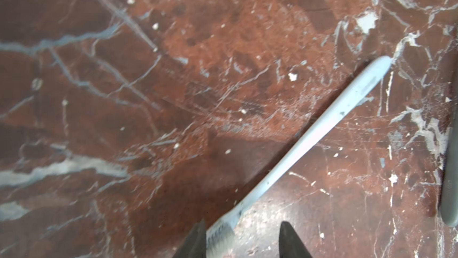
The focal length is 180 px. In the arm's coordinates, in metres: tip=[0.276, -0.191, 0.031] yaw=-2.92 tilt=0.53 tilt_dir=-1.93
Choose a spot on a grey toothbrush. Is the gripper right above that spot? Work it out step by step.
Grey toothbrush: pixel (449, 212)
Spot straight below the gripper: (232, 212)
Error right in the image ≈ 0.209 m
Error up in the image ≈ -0.027 m
Image right, in the arm's axes = (cos(yaw), sin(yaw)) = (cos(-2.92), sin(-2.92)) = (-0.976, -0.220)
Image up, in the arm's axes = (-sin(yaw), cos(yaw)) = (0.220, -0.976)
Move = error right * image right + error up * image up = 0.209 * (-0.976, -0.220) + (-0.027) * (0.220, -0.976) = (-0.210, -0.020) m
New position = tip + move = (0.276, -0.191) + (-0.210, -0.020) = (0.066, -0.211) m
Distance to move = sqrt((-0.210)^2 + (-0.020)^2) = 0.211 m
Lined up (within 0.02 m)? 0.211 >= 0.02, so no
